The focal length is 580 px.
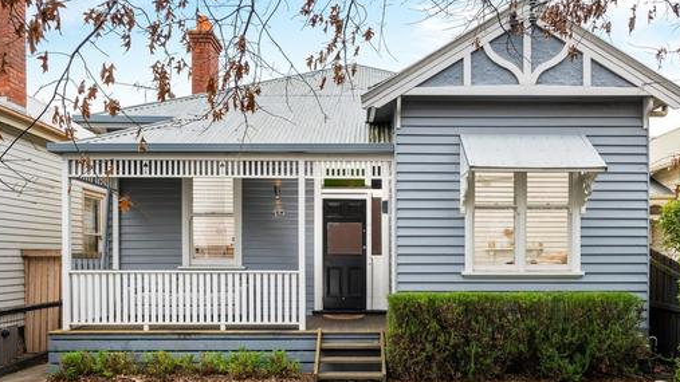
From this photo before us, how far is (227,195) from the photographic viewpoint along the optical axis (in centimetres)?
996

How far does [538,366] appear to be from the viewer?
757 centimetres

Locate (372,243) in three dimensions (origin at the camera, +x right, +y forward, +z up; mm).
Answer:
(562, 10164, -919)

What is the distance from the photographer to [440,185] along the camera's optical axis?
8296mm

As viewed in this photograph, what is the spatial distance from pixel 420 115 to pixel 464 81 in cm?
77

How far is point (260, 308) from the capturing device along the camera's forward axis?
8.41 meters

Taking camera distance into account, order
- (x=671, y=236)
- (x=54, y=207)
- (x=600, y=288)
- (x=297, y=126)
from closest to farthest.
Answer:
(x=671, y=236) < (x=600, y=288) < (x=297, y=126) < (x=54, y=207)

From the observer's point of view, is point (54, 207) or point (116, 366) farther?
point (54, 207)

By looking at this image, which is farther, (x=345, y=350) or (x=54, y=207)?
(x=54, y=207)

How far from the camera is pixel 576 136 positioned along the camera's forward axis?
8301mm

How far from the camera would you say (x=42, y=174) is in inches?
464

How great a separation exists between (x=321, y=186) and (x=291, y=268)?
1.50 metres

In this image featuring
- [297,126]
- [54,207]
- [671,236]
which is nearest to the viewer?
[671,236]

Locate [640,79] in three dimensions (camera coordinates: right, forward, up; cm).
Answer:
(412, 810, 152)

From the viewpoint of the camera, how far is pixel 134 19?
3.62 metres

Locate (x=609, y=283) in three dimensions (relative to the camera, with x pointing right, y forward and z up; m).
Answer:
(3.79, 8.18, -1.30)

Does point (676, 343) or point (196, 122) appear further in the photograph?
point (196, 122)

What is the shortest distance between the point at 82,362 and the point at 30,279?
4.01 meters

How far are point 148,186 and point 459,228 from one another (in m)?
5.36

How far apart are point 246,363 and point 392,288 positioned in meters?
2.69

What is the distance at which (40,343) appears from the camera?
1007cm

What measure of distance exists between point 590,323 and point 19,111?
10278mm

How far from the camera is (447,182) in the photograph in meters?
8.29
